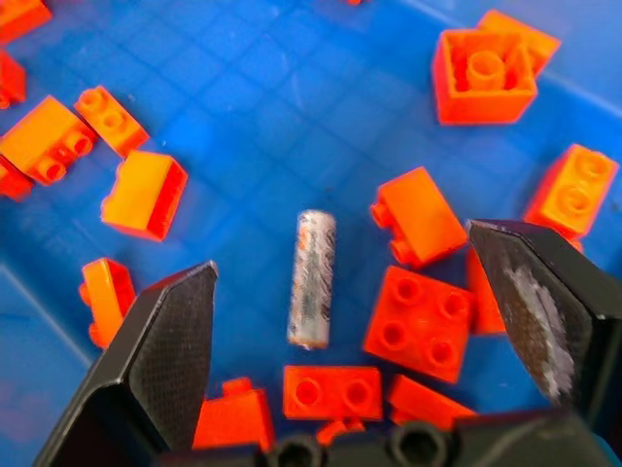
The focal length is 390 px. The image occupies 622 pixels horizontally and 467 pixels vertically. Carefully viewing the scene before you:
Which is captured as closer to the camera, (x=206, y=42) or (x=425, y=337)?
(x=425, y=337)

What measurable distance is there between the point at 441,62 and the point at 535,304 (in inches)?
4.48

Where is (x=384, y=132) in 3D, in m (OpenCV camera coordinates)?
(0.032, -0.042, 0.159)

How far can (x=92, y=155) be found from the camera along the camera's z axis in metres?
0.17

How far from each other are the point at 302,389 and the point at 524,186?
0.374ft

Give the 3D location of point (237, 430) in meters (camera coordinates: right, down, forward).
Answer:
(-0.021, 0.059, 0.114)

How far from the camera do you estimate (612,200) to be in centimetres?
14.3

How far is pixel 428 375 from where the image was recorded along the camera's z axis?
0.410 ft

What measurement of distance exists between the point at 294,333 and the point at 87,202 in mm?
103

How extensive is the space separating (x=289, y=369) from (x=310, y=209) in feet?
0.20

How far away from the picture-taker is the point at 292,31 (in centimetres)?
17.9

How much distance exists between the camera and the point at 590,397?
62 millimetres

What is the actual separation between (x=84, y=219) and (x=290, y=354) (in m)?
0.10

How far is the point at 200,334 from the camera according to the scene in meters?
0.09

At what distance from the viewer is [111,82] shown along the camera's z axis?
0.18 metres

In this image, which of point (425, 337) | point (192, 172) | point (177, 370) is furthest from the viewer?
point (192, 172)

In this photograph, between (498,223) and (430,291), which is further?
(430,291)

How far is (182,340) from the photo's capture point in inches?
3.16

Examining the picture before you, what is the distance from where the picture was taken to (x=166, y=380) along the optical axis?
0.234 feet

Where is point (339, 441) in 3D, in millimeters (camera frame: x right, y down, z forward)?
(5, 30, 55)

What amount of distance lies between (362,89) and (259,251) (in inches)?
3.31

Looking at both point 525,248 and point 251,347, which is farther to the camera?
point 251,347

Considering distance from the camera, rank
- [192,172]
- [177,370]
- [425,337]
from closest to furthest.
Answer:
[177,370] < [425,337] < [192,172]
